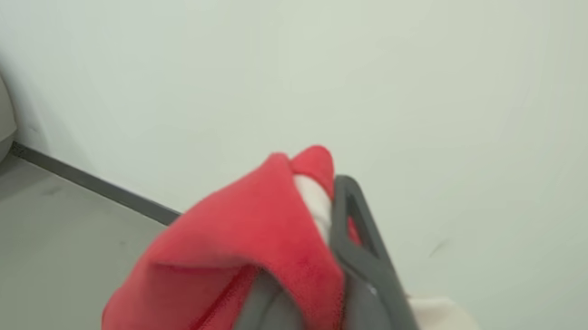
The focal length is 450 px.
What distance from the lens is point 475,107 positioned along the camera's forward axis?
514 mm

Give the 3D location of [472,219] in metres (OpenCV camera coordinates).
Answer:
(0.229, 0.071, 0.573)

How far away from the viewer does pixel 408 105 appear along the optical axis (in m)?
0.56

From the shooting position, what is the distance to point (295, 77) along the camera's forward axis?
0.63m

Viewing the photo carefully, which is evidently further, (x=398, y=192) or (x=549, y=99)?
(x=398, y=192)

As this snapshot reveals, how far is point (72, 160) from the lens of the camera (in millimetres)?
1038

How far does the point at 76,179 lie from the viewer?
106.8cm

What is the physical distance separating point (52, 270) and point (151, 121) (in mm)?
337

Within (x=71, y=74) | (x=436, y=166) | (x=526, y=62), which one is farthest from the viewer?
(x=71, y=74)

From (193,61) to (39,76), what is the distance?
461 mm

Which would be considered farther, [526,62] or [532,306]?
[532,306]

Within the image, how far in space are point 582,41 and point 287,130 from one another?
0.39m

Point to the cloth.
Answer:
(194, 305)

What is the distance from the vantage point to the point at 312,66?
0.61 m

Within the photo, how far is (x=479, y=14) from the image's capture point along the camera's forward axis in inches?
18.65

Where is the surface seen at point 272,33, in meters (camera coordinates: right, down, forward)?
(-0.028, -0.181, 0.621)

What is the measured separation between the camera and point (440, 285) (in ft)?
2.09

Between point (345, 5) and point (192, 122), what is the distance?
1.148 feet
